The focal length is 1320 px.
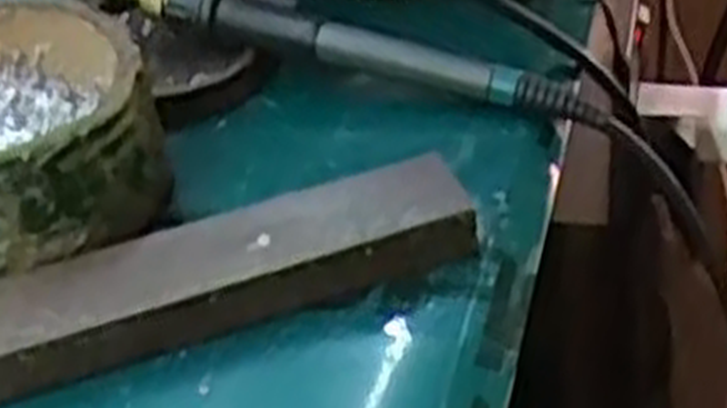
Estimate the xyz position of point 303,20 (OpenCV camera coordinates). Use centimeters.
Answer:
(-1.9, -5.9, 43.4)

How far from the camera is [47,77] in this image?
1.384 feet

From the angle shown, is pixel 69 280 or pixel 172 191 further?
pixel 172 191

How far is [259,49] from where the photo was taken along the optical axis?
43.8 cm

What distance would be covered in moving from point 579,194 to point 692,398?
0.160 m

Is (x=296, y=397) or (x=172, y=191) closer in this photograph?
(x=296, y=397)

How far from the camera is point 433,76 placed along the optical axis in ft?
1.377

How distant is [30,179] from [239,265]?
58 mm

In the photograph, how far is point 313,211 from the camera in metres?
0.364

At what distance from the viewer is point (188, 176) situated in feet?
1.349

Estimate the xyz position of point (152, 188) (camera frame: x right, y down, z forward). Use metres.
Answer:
(-0.060, -0.004, 0.389)

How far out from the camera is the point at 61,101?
425 millimetres

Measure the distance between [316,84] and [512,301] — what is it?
11.4 centimetres

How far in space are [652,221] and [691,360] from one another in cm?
9.5

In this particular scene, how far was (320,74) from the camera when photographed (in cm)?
42.9

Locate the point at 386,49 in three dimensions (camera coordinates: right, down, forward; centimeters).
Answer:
(0.8, -4.9, 42.4)

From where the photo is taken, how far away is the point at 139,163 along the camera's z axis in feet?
1.238

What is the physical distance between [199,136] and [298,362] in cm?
10.6

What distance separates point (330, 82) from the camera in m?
0.428

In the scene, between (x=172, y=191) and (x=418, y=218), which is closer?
(x=418, y=218)

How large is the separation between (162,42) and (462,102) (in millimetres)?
103
